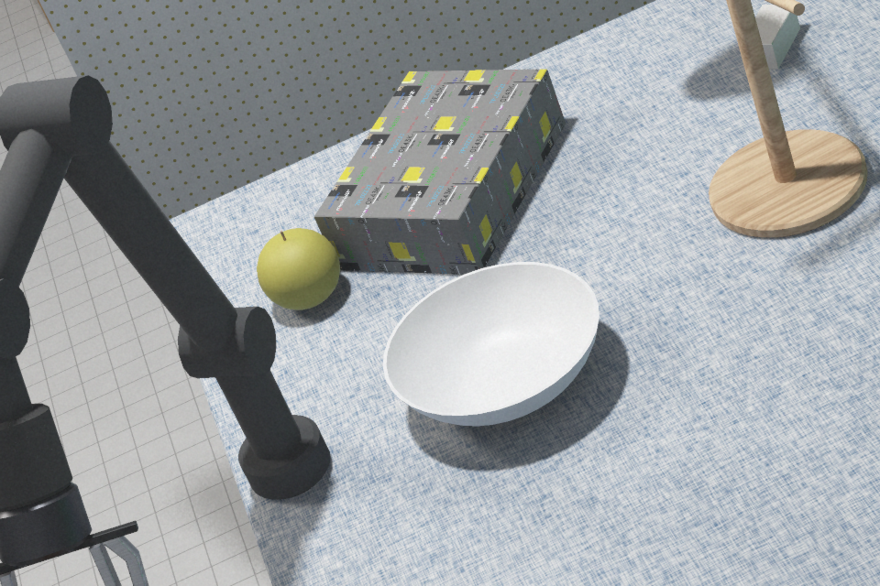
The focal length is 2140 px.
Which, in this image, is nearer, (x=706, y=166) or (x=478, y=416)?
(x=478, y=416)

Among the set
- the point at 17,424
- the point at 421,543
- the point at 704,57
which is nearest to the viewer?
the point at 17,424

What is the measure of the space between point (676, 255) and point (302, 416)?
1.152ft

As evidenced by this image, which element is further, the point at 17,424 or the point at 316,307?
the point at 316,307

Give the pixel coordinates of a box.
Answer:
(776,33)

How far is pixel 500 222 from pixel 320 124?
547mm

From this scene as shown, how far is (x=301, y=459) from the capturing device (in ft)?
5.712

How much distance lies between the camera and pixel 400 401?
1810 mm

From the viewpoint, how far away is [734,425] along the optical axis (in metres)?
1.662

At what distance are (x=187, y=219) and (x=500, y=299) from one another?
43.3cm

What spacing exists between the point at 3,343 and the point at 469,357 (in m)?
0.496

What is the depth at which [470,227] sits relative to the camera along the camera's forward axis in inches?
74.38

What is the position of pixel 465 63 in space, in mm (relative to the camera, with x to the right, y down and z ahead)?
(29, -263, 2448)

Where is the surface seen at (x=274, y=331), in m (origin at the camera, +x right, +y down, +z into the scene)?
(-0.132, 0.031, 1.708)

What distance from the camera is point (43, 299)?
3.830 m

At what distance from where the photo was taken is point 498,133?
1952 mm

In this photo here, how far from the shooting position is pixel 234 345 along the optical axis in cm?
166.4

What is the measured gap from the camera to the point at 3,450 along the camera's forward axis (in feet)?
4.721
